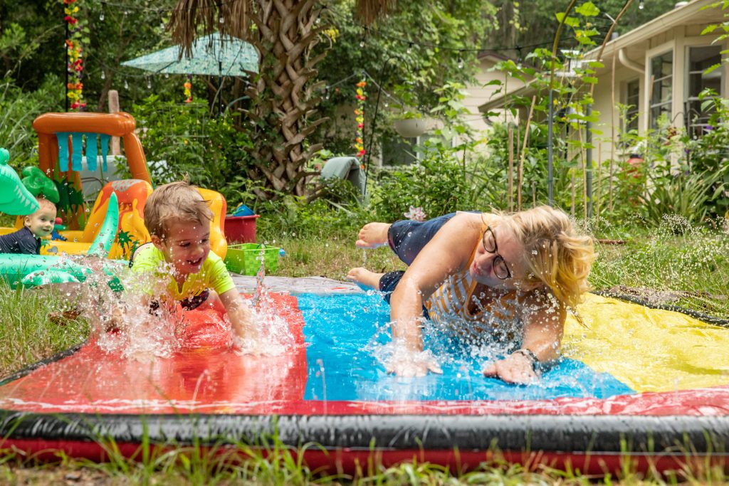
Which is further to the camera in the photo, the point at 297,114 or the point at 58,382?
the point at 297,114

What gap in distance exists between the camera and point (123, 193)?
482cm

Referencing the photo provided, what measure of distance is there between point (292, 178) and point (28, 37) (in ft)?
34.5

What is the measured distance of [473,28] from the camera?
20547 millimetres

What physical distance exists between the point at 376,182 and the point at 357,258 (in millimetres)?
4307

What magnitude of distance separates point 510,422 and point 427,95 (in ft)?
62.4

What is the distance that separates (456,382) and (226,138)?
20.3 feet

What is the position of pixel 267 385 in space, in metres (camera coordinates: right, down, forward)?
(-0.33, 0.48, 2.31)

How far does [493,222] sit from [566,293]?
0.41m

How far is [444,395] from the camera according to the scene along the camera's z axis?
221 centimetres

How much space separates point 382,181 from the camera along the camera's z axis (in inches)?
388

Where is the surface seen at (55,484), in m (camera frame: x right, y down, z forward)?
(-0.73, 0.57, 1.63)

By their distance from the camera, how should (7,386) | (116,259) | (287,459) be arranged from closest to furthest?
(287,459) → (7,386) → (116,259)

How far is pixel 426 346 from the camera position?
2947 mm

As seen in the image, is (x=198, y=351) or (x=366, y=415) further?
(x=198, y=351)

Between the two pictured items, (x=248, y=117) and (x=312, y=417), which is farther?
(x=248, y=117)

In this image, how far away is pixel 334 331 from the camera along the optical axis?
11.0ft

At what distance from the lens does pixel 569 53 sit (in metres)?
7.12

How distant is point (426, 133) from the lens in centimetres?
930

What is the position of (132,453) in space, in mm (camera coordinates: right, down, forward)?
(-583, 530, 1732)

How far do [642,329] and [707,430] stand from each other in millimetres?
1598

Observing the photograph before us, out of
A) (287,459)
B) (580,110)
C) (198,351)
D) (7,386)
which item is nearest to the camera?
(287,459)

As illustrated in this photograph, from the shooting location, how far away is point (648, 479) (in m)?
1.72
